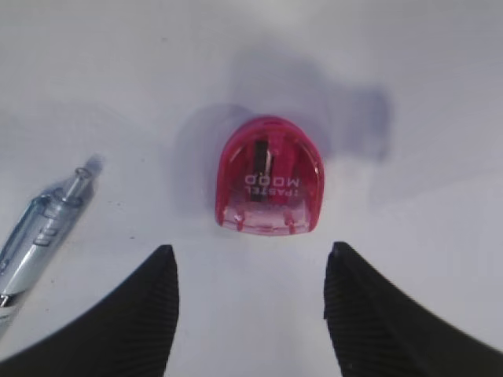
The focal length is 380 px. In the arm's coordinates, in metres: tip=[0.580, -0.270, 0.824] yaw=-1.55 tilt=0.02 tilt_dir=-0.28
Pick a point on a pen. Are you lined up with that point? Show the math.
Pen: at (49, 216)
Where the gripper would land: (248, 233)
Error right in the image ~ -0.069 m
Error up in the image ~ 0.004 m
Image right, in the arm's axes = (cos(yaw), sin(yaw)) = (cos(-1.55), sin(-1.55)) = (0.021, -1.000)
Image up, in the arm's axes = (-sin(yaw), cos(yaw)) = (1.000, 0.021)
Move = error right * image right + error up * image up = -0.069 * (0.021, -1.000) + 0.004 * (1.000, 0.021) = (0.003, 0.069) m
New position = tip + move = (0.580, -0.270) + (0.003, 0.069) = (0.583, -0.201) m
Length of the move = sqrt(0.003**2 + 0.069**2) = 0.069 m
Lined up (within 0.02 m)? 0.069 >= 0.02, so no
